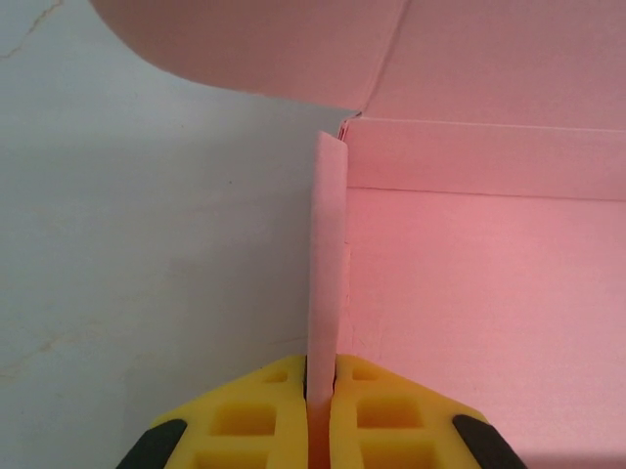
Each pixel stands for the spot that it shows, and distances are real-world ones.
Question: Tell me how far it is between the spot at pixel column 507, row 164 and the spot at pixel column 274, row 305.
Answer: around 7.3 centimetres

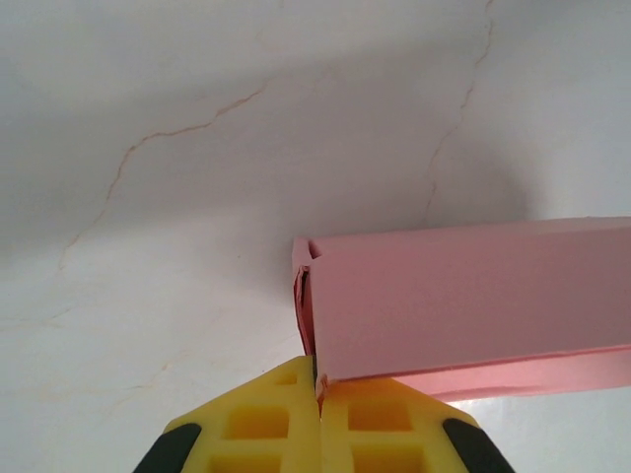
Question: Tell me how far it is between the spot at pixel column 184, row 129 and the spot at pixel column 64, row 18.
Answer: around 7.3 centimetres

